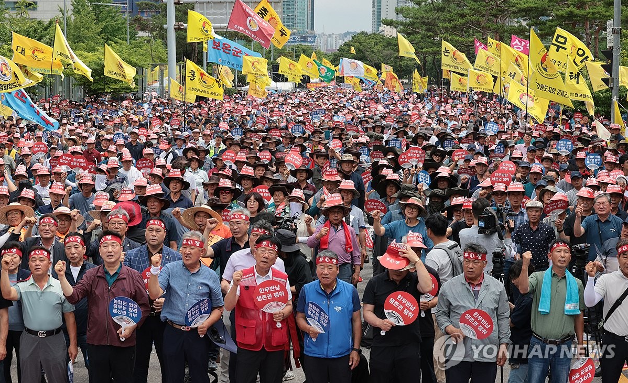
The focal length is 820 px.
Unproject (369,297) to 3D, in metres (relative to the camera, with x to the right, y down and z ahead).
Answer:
(0.42, 0.81, 6.29)

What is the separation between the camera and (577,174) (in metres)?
11.5

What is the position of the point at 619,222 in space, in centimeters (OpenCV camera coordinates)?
(335, 34, 900)

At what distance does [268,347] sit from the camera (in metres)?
6.37

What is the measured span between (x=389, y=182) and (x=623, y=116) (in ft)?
63.0

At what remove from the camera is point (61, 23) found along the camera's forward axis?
177 ft

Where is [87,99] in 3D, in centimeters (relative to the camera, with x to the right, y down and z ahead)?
(-1184, -479, 4290)

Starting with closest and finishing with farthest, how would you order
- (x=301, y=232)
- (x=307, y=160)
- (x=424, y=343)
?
(x=424, y=343) → (x=301, y=232) → (x=307, y=160)

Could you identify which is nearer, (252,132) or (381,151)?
(381,151)

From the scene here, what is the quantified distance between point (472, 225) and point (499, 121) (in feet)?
68.6

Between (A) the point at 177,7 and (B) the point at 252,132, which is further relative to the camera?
(A) the point at 177,7

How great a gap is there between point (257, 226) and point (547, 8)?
41785 millimetres

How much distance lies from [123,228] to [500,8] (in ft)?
162

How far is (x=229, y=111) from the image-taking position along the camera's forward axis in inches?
1443

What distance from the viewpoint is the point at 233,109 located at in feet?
126

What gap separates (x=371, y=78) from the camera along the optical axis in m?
48.2

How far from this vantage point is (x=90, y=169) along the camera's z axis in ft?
45.2

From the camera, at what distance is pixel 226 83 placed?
41498 millimetres

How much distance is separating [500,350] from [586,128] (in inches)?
767

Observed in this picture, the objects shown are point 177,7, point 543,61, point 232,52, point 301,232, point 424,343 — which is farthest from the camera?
point 177,7

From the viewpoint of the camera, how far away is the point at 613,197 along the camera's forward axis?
9.72 m

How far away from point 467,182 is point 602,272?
4600mm

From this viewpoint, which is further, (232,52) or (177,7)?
(177,7)
